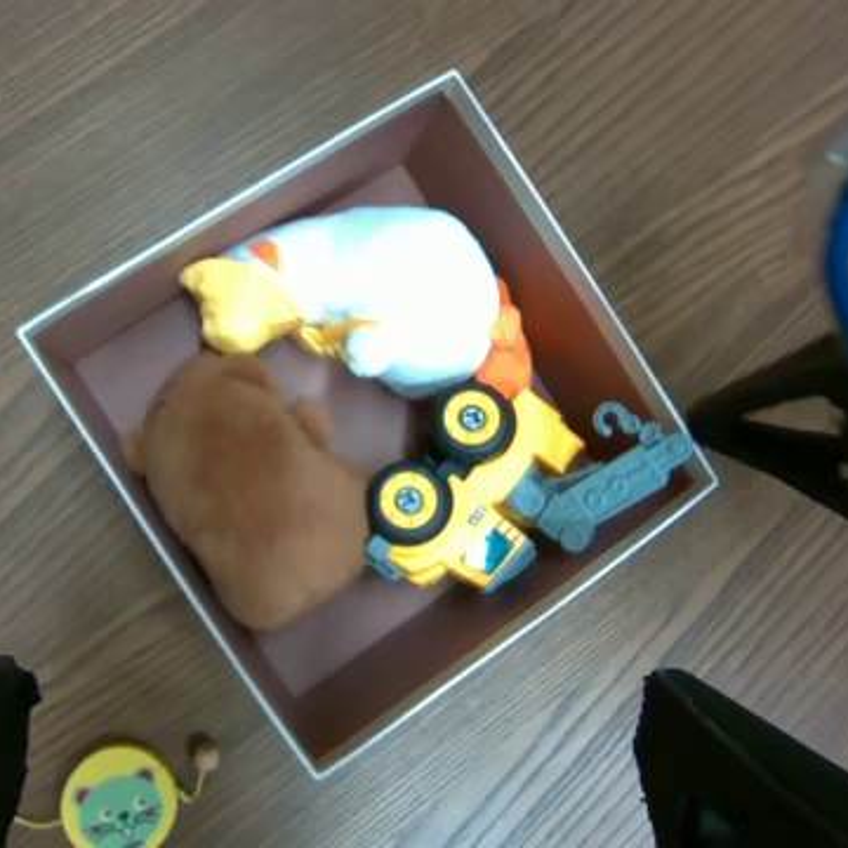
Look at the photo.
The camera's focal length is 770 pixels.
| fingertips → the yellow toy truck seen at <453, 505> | 22.3 cm. |
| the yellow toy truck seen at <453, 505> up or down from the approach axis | Down. |
